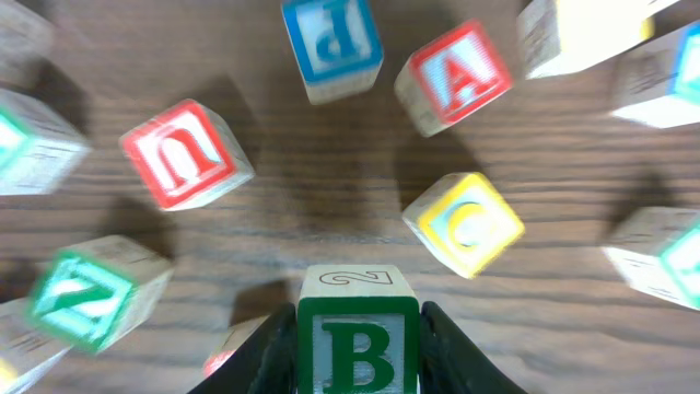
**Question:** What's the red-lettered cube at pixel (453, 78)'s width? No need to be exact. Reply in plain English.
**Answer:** I'd estimate 4 centimeters.

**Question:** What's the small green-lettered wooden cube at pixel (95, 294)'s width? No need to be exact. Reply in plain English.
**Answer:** I'd estimate 4 centimeters.

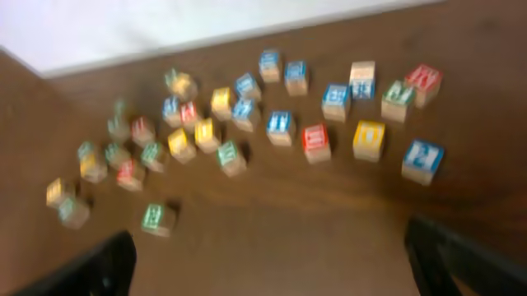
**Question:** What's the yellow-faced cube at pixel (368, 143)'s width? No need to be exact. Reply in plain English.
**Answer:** I'd estimate 3 centimeters.

